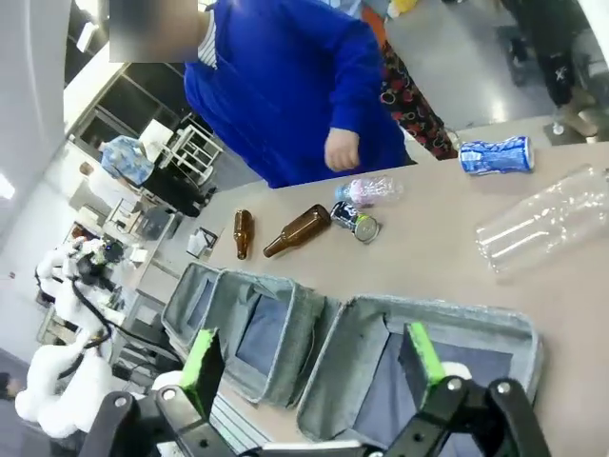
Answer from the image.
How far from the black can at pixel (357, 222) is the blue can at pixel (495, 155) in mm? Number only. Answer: 276
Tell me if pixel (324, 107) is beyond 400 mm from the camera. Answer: yep
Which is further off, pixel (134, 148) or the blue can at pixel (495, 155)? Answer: pixel (134, 148)
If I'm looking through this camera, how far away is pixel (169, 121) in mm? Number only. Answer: 5637
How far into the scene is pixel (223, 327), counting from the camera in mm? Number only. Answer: 770
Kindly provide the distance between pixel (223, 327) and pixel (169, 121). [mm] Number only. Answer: 5833
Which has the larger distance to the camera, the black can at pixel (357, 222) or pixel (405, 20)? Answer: pixel (405, 20)
